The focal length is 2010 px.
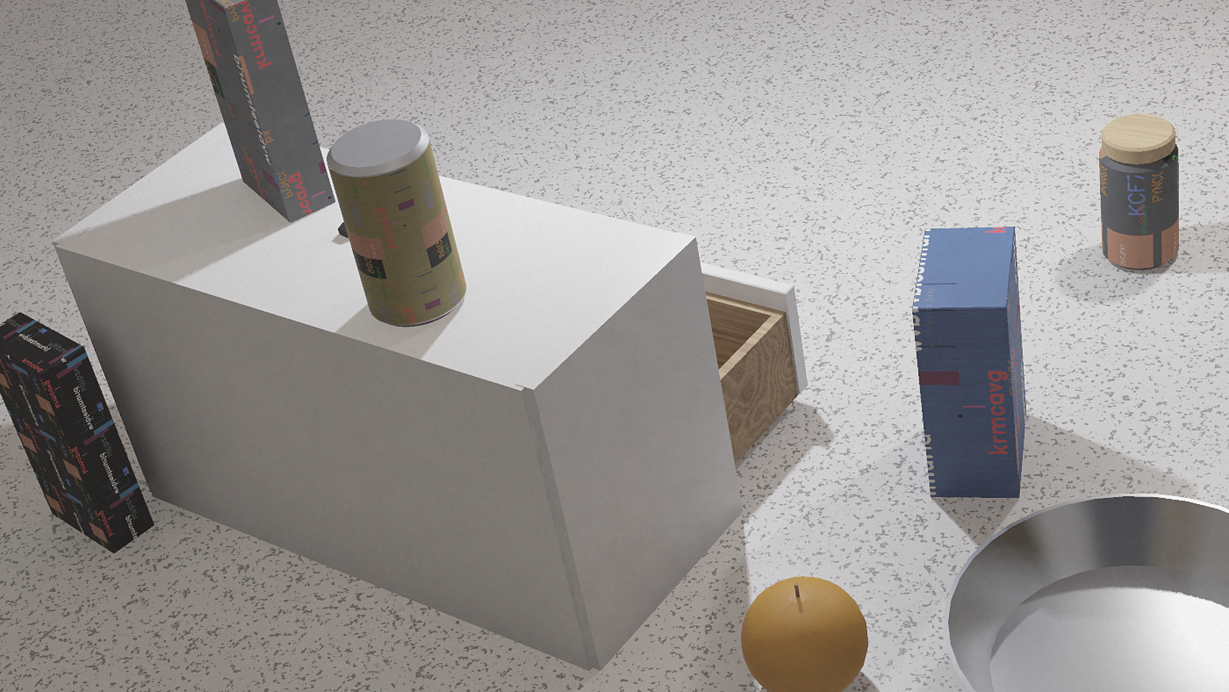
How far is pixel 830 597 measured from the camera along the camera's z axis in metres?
1.283

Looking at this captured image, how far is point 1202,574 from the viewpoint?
1.338m

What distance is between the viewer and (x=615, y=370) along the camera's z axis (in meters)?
1.296

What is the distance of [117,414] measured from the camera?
171.4 centimetres

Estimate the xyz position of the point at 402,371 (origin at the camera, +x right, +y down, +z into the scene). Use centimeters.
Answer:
(-13.7, 1.7, 129.6)

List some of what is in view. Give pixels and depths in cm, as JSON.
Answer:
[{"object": "box", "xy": [970, 361], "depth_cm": 137.3}, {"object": "jar", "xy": [1139, 191], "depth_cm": 158.6}]

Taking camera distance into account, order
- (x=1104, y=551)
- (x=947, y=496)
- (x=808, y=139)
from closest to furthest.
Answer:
(x=1104, y=551)
(x=947, y=496)
(x=808, y=139)

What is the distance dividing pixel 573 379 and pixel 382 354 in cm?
13.1

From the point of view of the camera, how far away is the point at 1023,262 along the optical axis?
1673 millimetres

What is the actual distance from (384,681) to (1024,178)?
2.467 ft

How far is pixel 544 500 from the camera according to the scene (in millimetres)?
1283

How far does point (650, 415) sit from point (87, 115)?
1.083m

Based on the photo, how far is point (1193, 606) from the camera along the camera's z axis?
1.318 metres

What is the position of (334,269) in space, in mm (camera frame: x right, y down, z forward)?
(-192, -53, 1381)

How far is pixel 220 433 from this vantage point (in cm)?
148.5

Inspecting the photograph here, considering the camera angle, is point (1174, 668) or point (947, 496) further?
point (947, 496)

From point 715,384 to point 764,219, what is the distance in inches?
16.59

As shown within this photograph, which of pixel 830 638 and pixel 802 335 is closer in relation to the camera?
pixel 830 638
